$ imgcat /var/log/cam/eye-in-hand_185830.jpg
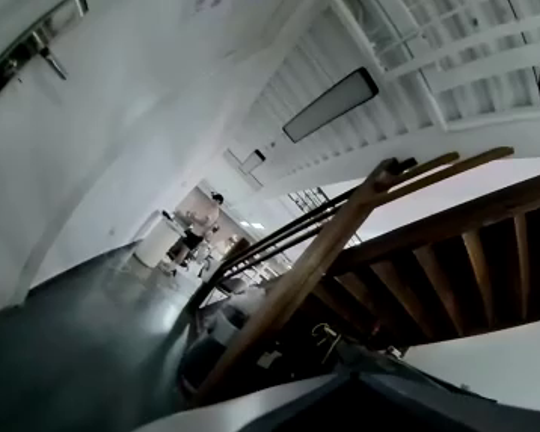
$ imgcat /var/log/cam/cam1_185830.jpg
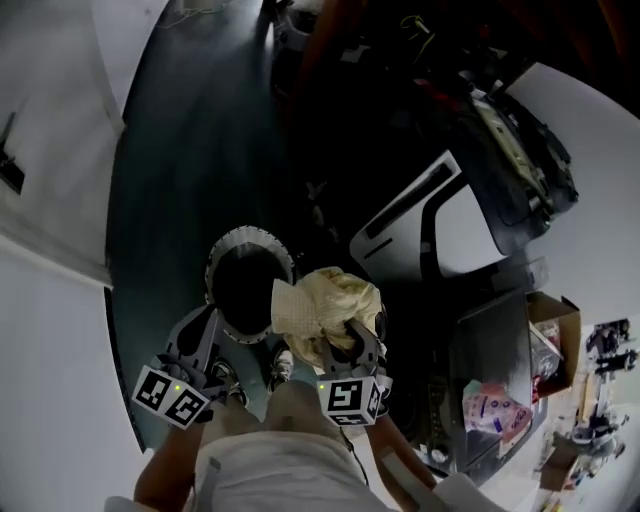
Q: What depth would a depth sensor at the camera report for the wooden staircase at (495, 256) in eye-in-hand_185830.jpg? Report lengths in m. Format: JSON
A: {"result_m": 0.88}
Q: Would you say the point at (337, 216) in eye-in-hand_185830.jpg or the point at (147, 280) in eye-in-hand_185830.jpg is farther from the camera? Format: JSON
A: {"result": "point at (147, 280) in eye-in-hand_185830.jpg"}
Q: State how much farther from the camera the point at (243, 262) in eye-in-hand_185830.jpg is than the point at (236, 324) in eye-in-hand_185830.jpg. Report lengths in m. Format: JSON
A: {"result_m": 1.19}
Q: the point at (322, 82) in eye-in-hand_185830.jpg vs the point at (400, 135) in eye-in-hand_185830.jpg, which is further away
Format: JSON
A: {"result": "point at (322, 82) in eye-in-hand_185830.jpg"}
